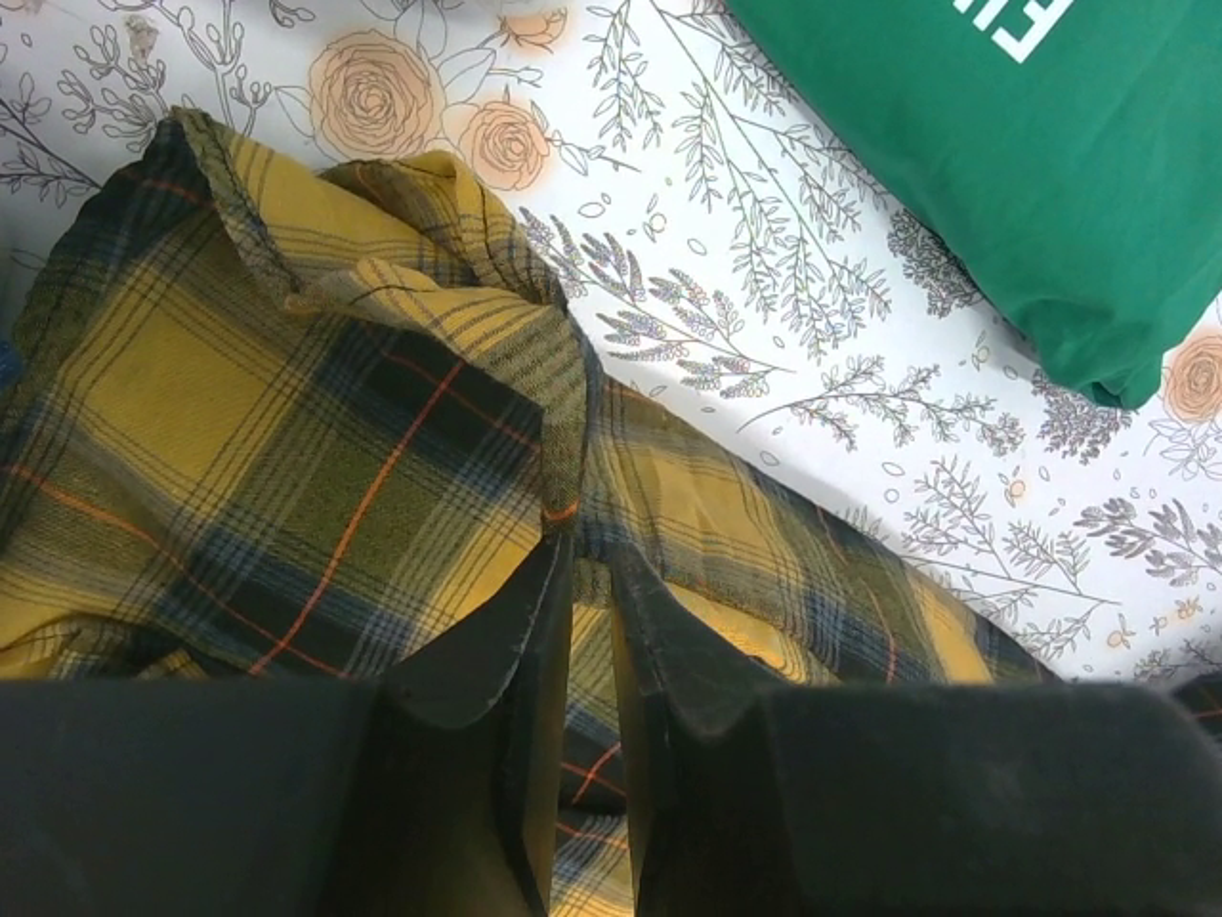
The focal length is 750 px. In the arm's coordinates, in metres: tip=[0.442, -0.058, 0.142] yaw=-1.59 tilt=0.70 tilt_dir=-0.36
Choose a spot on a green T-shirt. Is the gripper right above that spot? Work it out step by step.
Green T-shirt: at (1045, 132)
Spot straight below the gripper: (505, 449)
Error right in the image: about 0.155 m
Error up in the image: about 0.100 m
Image right, in the arm's axes = (cos(yaw), sin(yaw)) = (cos(-1.59), sin(-1.59)) = (-0.019, -1.000)
Image up, in the arm's axes = (-sin(yaw), cos(yaw)) = (1.000, -0.019)
Move = error right * image right + error up * image up = 0.155 * (-0.019, -1.000) + 0.100 * (1.000, -0.019) = (0.097, -0.157) m
Goal = tip + move = (0.442, -0.058) + (0.097, -0.157) = (0.539, -0.215) m
Length of the move = sqrt(0.097^2 + (-0.157)^2) = 0.185 m
Lined up (within 0.02 m)? 0.185 >= 0.02, so no
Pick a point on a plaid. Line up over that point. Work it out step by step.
Plaid: at (312, 402)
Spot straight below the gripper: (505, 449)
Error right in the image: about -0.060 m
Error up in the image: about 0.019 m
Image right, in the arm's axes = (cos(yaw), sin(yaw)) = (cos(-1.59), sin(-1.59)) = (-0.019, -1.000)
Image up, in the arm's axes = (-sin(yaw), cos(yaw)) = (1.000, -0.019)
Move = error right * image right + error up * image up = -0.060 * (-0.019, -1.000) + 0.019 * (1.000, -0.019) = (0.020, 0.060) m
Goal = tip + move = (0.442, -0.058) + (0.020, 0.060) = (0.462, 0.002) m
Length of the move = sqrt(0.020^2 + 0.060^2) = 0.063 m
Already lined up (within 0.02 m)? 0.063 >= 0.02, so no
